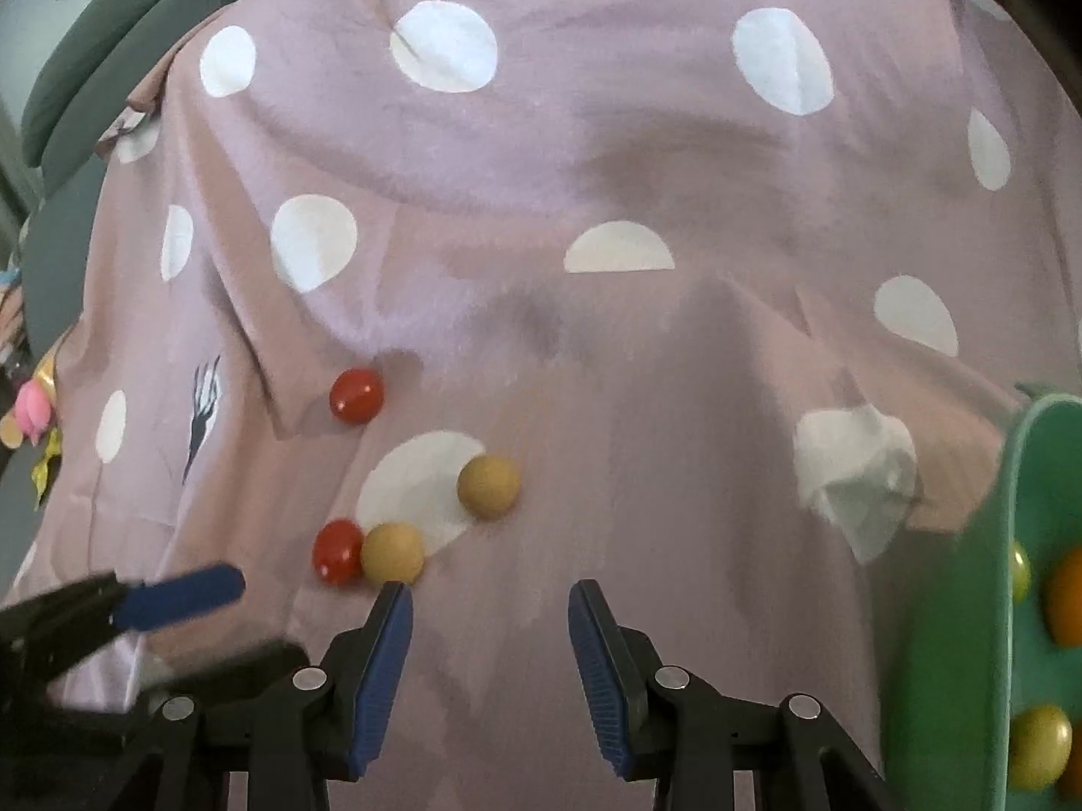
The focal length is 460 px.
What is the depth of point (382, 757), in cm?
13.8
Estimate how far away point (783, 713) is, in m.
0.063
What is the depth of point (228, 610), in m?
0.195
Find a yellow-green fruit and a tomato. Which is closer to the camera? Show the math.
Yellow-green fruit: at (391, 556), depth ≈ 17.3 cm
Tomato: at (357, 395), depth ≈ 24.1 cm
Comparison: 17.3 < 24.1
Answer: yellow-green fruit
